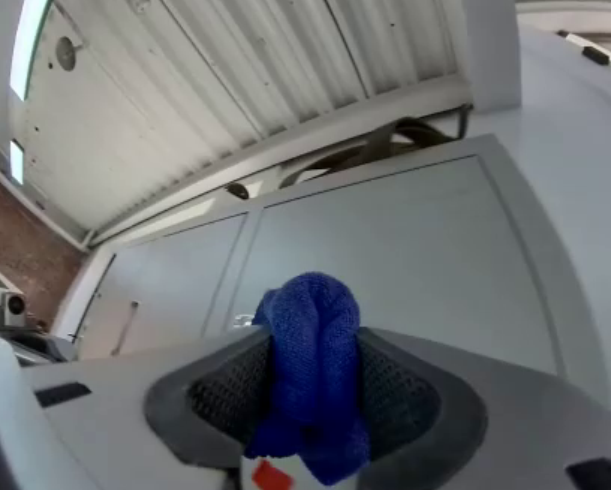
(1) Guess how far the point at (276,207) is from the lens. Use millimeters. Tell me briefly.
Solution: Depth: 293 millimeters.
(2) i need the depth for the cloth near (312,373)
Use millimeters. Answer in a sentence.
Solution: It's roughly 87 millimeters from the lens.
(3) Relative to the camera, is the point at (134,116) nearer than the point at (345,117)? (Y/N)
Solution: N
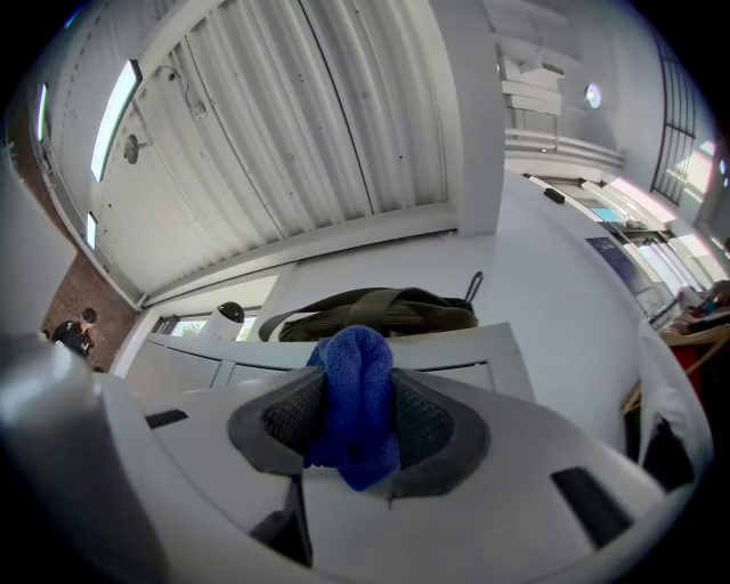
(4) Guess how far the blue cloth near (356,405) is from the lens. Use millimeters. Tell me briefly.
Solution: Depth: 81 millimeters.
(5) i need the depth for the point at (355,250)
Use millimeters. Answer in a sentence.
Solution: It's roughly 1118 millimeters from the lens.
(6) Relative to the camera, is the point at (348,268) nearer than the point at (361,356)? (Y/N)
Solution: N
